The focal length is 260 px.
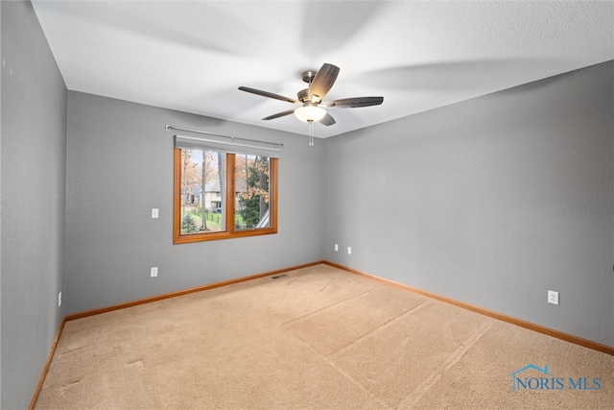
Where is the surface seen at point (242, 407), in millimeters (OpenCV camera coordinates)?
(-398, 1244, 1586)

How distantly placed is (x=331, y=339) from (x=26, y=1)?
3060 mm

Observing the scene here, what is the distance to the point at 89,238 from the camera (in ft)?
9.09

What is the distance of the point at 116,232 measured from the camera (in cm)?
292

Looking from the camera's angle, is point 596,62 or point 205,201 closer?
point 596,62

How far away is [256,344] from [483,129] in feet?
10.5

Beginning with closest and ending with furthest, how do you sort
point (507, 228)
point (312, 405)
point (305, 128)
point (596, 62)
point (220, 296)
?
1. point (312, 405)
2. point (596, 62)
3. point (507, 228)
4. point (220, 296)
5. point (305, 128)

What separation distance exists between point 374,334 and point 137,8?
3020mm

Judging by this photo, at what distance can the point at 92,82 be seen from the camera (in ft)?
8.11

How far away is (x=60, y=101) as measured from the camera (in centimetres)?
232

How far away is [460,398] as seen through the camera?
1.66 m

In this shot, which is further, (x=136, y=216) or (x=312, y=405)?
(x=136, y=216)

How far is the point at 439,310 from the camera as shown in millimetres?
2941

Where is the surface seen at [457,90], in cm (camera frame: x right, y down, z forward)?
(157, -119, 270)

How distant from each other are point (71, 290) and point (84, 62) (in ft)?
7.25

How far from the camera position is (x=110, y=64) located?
7.07 feet

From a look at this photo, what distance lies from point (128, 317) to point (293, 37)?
309 centimetres

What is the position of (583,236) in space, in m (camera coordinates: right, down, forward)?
(2.42, 0.28, 2.25)

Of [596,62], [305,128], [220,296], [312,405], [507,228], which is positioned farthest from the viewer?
[305,128]

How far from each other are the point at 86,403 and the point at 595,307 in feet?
12.7

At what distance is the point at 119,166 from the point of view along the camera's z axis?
2930 mm

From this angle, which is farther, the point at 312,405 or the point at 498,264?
the point at 498,264

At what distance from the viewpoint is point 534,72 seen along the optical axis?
2.30m
